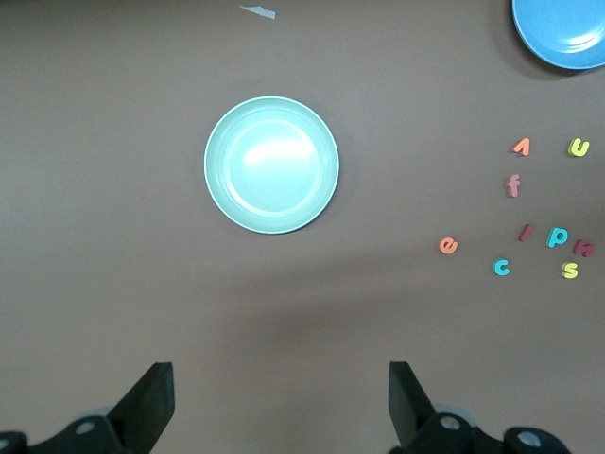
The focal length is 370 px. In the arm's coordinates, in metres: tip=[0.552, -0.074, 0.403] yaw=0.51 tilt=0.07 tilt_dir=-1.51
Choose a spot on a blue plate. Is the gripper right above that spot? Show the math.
Blue plate: pixel (271, 153)
Spot straight below the gripper: (306, 232)
Error right in the image ≈ -0.048 m
Error up in the image ≈ 0.121 m
Image right, in the arm's axes = (cos(yaw), sin(yaw)) = (cos(0.51), sin(0.51)) = (0.873, 0.488)
Image up, in the arm's axes = (-sin(yaw), cos(yaw)) = (-0.488, 0.873)
Move = error right · image right + error up · image up = -0.048 · (0.873, 0.488) + 0.121 · (-0.488, 0.873) = (-0.101, 0.082) m
Goal = tip + move = (0.552, -0.074) + (-0.101, 0.082) = (0.451, 0.008) m
Distance to move = √((-0.101)² + 0.082²) = 0.130 m
Lined up (within 0.02 m)? 0.130 ≥ 0.02, so no
